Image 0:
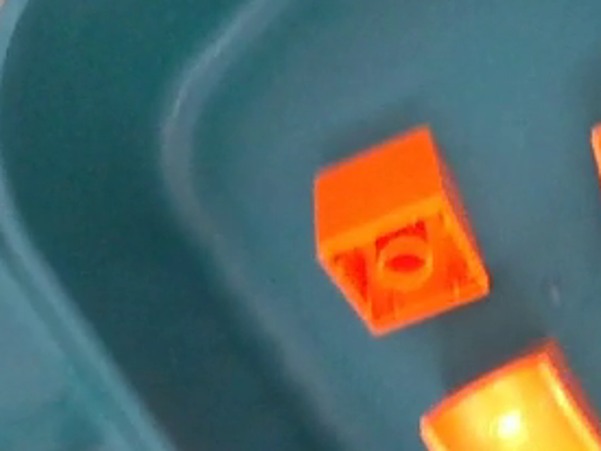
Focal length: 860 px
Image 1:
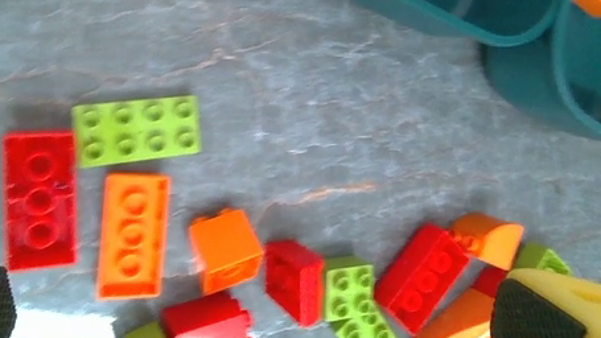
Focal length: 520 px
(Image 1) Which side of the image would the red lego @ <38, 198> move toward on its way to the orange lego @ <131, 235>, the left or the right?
right
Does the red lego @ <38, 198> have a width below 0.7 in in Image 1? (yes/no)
no
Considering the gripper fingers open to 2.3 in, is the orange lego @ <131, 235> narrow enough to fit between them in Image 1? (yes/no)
yes
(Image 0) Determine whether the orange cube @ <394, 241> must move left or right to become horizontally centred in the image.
left
